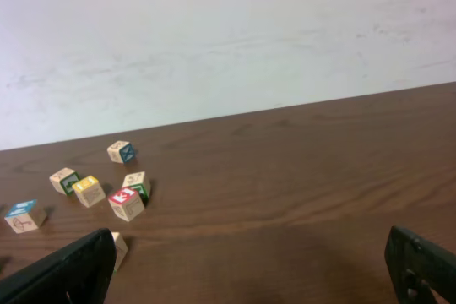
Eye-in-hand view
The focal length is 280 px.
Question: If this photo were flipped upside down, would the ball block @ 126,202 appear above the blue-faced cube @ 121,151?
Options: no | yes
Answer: yes

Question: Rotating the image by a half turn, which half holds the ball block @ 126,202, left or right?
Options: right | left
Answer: right

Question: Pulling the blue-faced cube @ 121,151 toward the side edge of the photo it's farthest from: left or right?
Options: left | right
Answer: right

